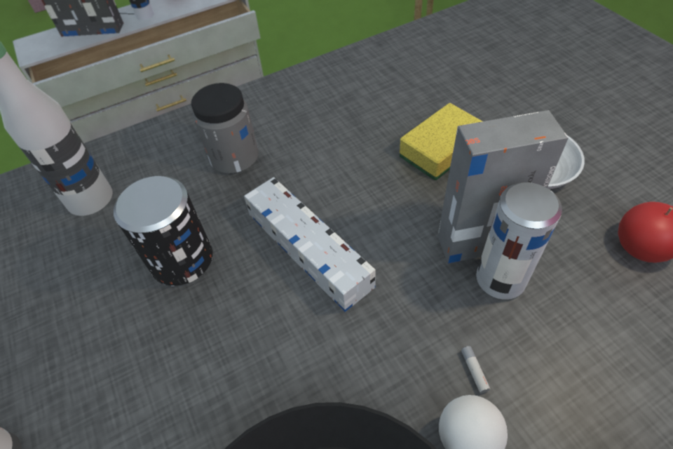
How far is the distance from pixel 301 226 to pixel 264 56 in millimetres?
2082

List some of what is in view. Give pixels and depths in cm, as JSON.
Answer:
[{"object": "can", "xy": [164, 229], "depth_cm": 48.2}]

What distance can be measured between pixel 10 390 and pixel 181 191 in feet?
0.866

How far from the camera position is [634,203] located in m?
0.597

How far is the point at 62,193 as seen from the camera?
599mm

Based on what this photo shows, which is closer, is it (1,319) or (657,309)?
(657,309)

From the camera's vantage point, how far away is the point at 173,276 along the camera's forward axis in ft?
1.776

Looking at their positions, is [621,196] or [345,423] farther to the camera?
[621,196]

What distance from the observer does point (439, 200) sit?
0.617 m

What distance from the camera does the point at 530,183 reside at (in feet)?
1.476

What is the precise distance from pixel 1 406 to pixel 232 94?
0.412m

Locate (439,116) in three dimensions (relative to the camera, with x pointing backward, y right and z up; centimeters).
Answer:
(-66.0, 13.7, 14.3)

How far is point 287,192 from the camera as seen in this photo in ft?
1.925

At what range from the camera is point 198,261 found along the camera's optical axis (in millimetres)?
547

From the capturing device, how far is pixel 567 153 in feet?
2.069

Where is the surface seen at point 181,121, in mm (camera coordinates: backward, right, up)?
(-736, -230, 154)

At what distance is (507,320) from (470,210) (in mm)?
125
